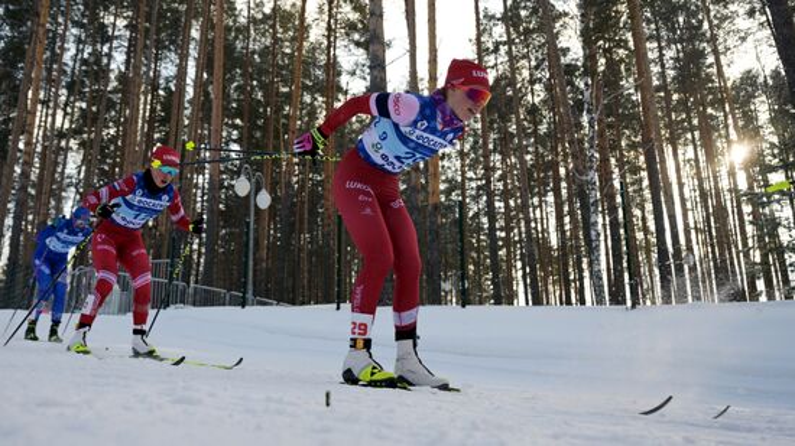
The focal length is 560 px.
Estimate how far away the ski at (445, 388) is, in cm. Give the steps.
Edges: (432, 387), (460, 389)
Actual size ≈ 17.2 cm
Size in pixels = √((460 - 432)² + (389 - 387)²) = 28 px
Distance = focal length × actual size / size in pixels = 560 × 17.2 / 28 = 344.0 cm
